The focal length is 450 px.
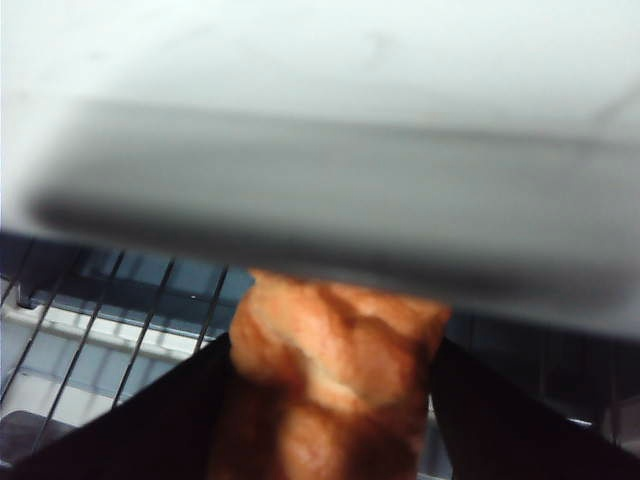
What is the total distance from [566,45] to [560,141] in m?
0.02

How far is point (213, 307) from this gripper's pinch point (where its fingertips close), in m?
0.11

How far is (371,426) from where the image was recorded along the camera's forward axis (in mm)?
93

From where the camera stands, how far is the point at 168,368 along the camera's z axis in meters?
0.20

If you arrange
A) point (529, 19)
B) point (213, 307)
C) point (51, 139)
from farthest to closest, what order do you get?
point (213, 307) > point (51, 139) > point (529, 19)

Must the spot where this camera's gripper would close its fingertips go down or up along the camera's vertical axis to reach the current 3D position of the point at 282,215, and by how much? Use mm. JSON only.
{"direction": "up", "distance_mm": 35}

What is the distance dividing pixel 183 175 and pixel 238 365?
43 millimetres

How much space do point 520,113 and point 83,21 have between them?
8.4 cm

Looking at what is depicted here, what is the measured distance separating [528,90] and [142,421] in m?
0.09

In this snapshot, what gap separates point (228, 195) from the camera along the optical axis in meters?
0.10

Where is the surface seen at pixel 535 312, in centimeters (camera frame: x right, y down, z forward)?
(4.6, 1.6, 10.0)

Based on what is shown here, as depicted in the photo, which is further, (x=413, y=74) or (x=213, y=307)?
(x=213, y=307)

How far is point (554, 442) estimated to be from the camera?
7.2 centimetres

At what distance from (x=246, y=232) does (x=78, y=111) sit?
0.04 m

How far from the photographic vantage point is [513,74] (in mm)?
77

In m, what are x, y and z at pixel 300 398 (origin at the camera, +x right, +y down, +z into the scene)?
(-0.006, 0.034, 0.095)

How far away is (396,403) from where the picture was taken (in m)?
0.09

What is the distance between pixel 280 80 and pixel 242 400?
0.07m

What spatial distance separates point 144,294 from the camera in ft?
0.73

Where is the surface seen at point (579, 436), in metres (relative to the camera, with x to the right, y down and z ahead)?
(0.041, 0.032, 0.074)

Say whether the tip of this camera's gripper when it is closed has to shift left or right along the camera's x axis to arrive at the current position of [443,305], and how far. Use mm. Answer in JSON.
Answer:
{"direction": "right", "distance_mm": 25}

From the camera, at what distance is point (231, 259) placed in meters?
0.10

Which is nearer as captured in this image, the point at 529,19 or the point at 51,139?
the point at 529,19

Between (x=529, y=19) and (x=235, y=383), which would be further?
(x=235, y=383)

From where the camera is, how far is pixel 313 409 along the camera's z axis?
0.305 feet

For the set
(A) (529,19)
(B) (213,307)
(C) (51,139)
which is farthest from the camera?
(B) (213,307)

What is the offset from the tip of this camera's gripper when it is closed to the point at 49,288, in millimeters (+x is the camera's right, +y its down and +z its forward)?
(-138, -5, 100)
